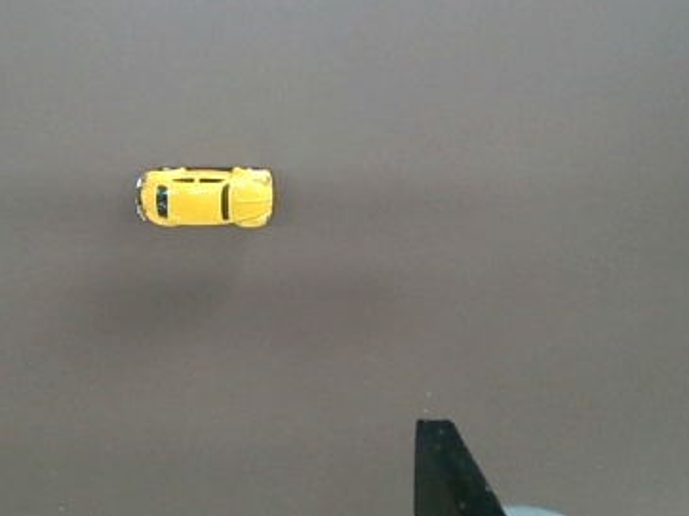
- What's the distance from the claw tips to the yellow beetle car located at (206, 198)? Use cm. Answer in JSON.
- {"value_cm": 41.2}
